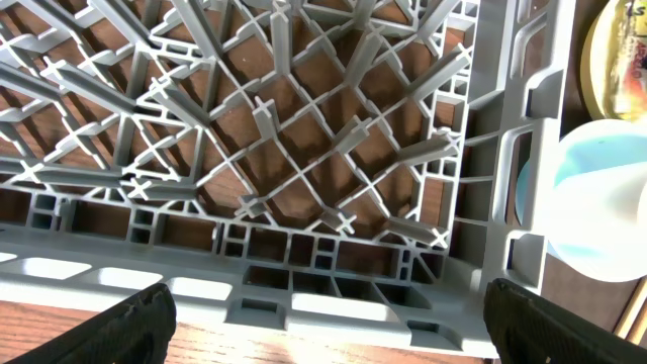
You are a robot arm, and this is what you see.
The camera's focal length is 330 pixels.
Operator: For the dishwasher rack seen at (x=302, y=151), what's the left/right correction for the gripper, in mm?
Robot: left 18 millimetres
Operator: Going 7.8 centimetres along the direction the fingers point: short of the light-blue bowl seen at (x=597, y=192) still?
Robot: yes
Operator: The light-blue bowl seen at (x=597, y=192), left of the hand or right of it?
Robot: right
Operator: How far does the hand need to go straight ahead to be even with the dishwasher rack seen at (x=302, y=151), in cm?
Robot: 17.6 centimetres
